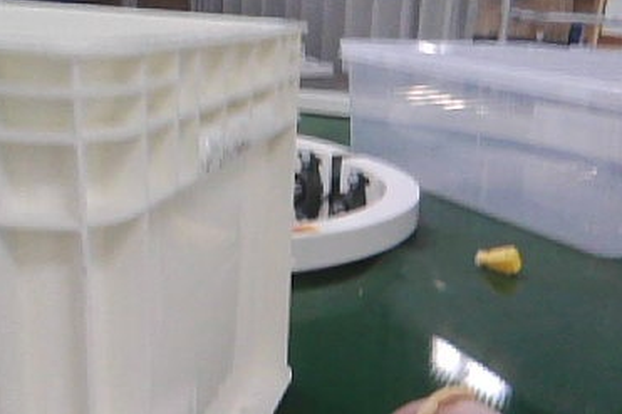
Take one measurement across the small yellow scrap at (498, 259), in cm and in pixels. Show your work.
Physical span ≈ 4.6 cm
Edge pixels: (475, 259), (522, 259)
Span in the image = 522 − 475 = 47 px
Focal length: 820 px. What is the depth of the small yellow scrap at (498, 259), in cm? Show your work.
Distance = focal length × physical span / span in the image = 820 × 4.6 / 47 = 80.3 cm
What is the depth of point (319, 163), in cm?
115.8
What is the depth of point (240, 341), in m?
0.51
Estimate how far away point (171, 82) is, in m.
0.27
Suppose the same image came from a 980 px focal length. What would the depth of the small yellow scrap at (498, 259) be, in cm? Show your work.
Distance = focal length × physical span / span in the image = 980 × 4.6 / 47 = 95.9 cm
